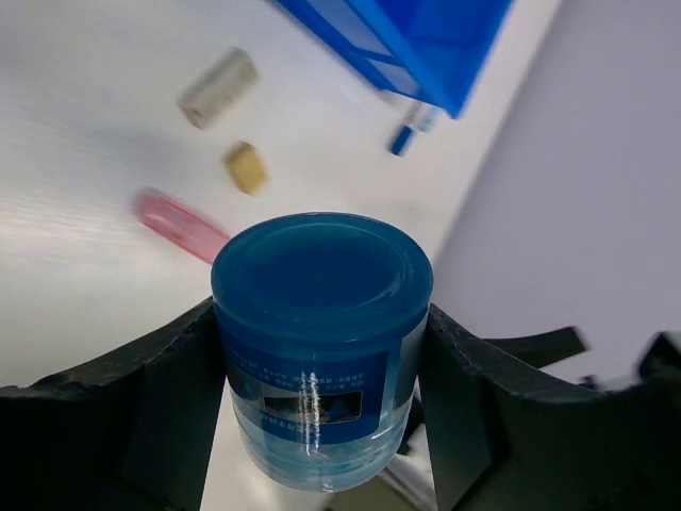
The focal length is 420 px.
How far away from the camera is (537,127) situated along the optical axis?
0.71 meters

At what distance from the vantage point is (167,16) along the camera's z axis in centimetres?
22.4

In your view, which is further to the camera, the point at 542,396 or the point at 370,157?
the point at 370,157

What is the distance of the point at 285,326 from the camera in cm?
10.0

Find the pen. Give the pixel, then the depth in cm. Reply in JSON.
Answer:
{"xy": [410, 130], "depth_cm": 46.3}

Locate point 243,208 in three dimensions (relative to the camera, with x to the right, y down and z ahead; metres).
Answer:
(-0.078, -0.041, 0.333)

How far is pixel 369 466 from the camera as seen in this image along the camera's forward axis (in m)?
0.14

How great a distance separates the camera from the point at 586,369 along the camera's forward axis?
0.67 metres

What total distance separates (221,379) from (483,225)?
0.70 metres

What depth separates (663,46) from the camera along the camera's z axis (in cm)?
61.7

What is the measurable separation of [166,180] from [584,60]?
0.70m

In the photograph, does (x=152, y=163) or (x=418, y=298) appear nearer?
(x=418, y=298)

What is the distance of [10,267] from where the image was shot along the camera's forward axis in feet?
0.72

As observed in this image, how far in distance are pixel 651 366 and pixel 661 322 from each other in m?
0.44

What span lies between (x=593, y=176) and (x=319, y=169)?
0.51 m

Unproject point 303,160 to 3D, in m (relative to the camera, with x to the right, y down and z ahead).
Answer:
(-0.032, -0.086, 0.363)

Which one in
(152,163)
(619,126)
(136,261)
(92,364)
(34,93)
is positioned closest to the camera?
(92,364)

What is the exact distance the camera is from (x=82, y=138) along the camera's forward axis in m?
0.22
